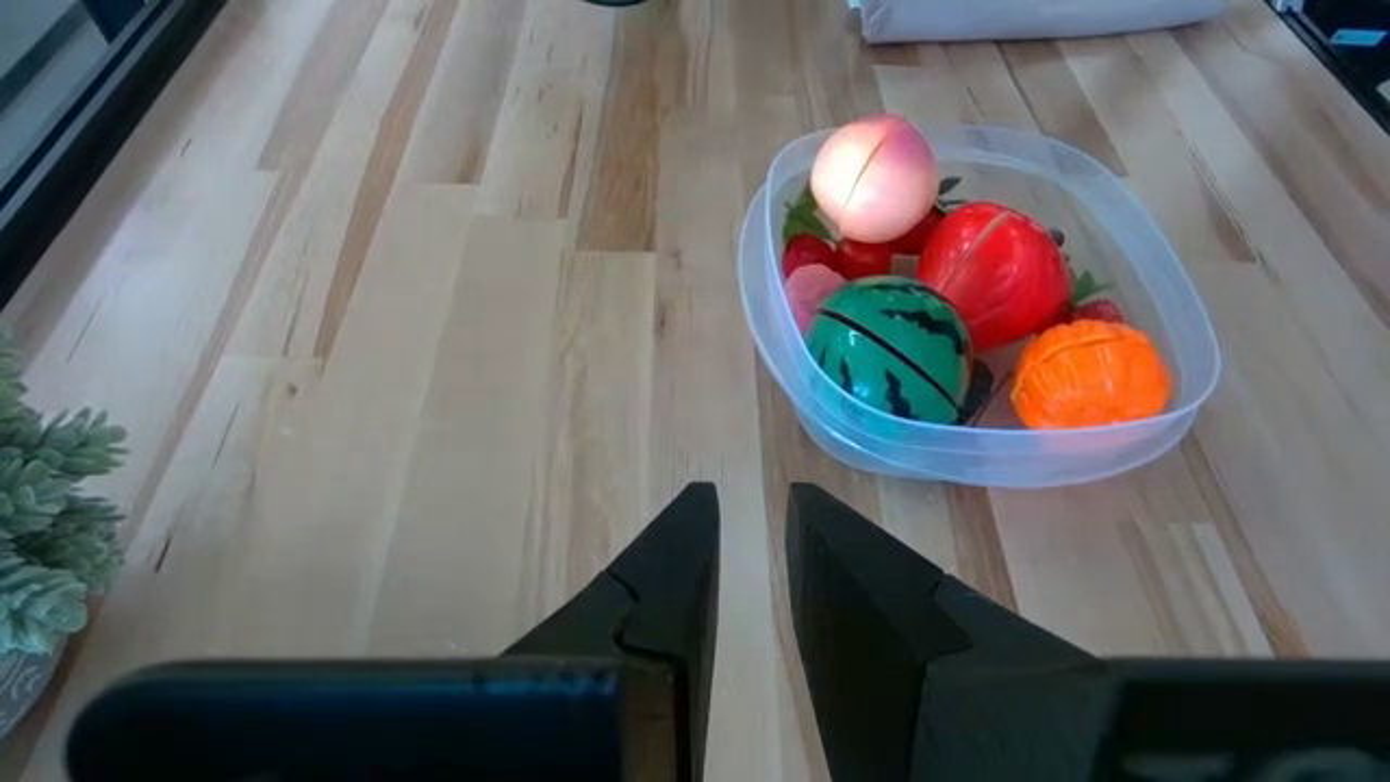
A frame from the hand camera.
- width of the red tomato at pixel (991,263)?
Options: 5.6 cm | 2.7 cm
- 5.6 cm
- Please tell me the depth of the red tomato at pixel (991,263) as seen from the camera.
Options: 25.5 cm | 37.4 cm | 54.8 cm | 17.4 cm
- 25.5 cm
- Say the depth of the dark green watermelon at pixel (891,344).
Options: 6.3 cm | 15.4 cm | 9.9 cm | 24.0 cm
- 24.0 cm
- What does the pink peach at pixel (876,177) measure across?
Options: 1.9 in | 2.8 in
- 1.9 in
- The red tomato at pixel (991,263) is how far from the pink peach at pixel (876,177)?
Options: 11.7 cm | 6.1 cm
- 6.1 cm
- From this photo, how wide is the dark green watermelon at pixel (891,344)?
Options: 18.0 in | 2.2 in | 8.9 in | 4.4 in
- 2.2 in
